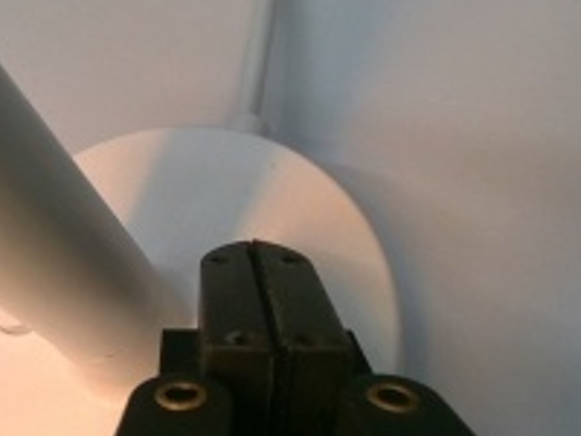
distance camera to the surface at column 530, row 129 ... 6 in
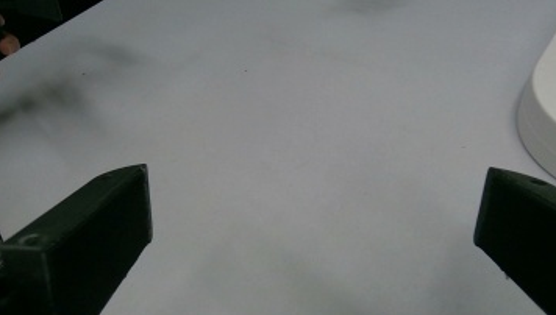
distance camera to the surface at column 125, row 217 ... 3 in
